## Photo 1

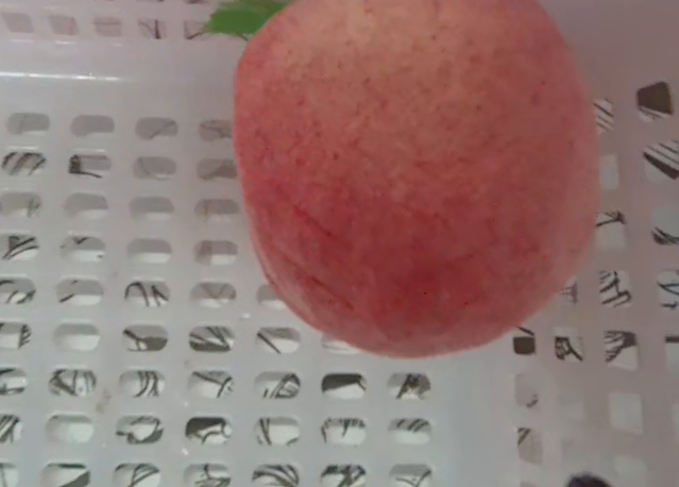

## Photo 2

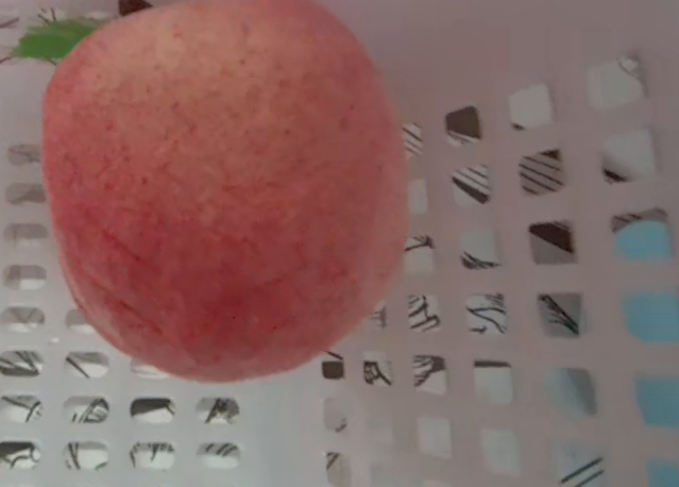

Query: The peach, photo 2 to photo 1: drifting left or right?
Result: right
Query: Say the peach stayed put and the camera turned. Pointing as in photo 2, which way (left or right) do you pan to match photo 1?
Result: left
